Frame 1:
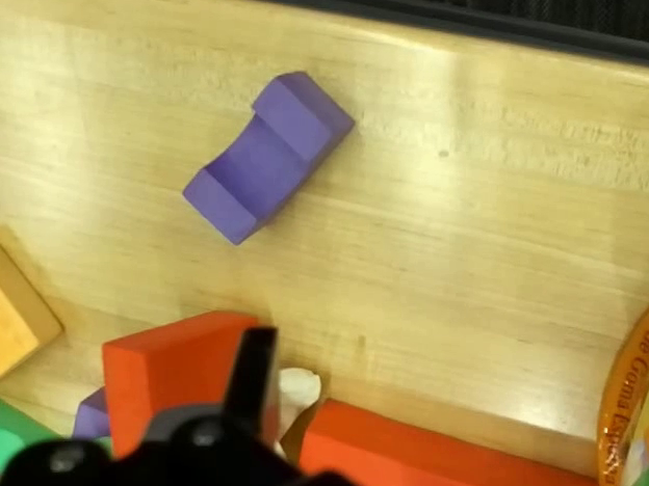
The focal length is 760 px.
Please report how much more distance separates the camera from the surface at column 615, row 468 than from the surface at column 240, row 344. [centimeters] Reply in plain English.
The surface at column 615, row 468 sits 21.7 cm further back.
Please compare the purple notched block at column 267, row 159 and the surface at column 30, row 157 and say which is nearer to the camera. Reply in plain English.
The purple notched block at column 267, row 159.
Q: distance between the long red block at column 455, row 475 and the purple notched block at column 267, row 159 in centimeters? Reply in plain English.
18.1 cm or so.
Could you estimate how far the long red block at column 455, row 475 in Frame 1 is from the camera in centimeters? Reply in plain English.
37.4 cm from the camera.
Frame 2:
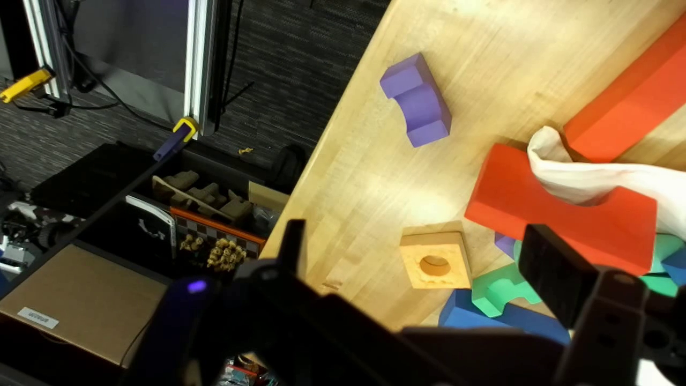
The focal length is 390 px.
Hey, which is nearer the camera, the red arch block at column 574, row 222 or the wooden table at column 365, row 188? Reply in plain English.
The red arch block is closest.
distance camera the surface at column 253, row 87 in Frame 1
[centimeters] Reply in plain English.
Its depth is about 38.5 cm.
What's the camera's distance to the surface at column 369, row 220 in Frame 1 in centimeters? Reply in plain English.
Depth: 38.4 cm.
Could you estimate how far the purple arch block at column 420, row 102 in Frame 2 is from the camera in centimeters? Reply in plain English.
38.0 cm from the camera.
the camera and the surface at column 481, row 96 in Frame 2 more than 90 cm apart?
No
